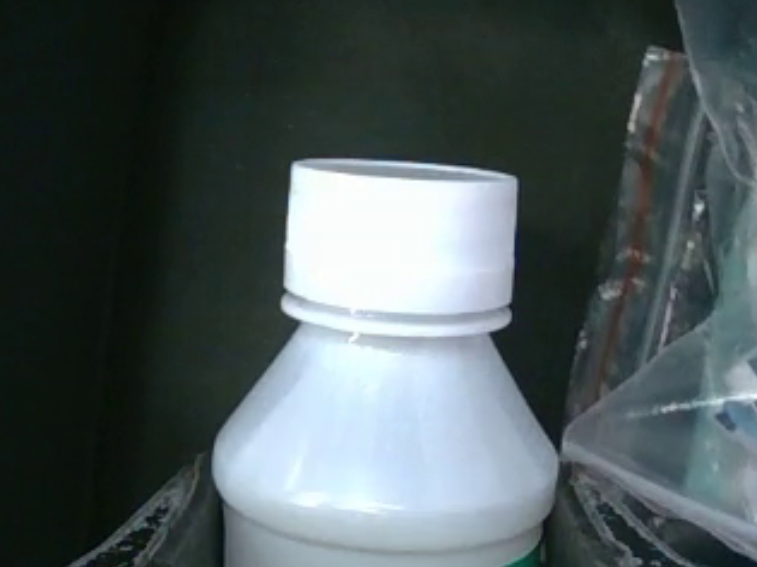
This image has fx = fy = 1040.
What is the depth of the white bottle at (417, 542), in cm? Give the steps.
Actual size ≈ 3.7 cm
Edge pixels: (225, 540), (533, 544)
Size in pixels = √((533 - 225)² + (544 - 540)²) = 308 px
Depth = focal length · actual size / size in pixels = 1040 · 3.7 / 308 = 12.5 cm
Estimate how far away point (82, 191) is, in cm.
15.2
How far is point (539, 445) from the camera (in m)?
0.131
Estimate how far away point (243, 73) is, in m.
0.182
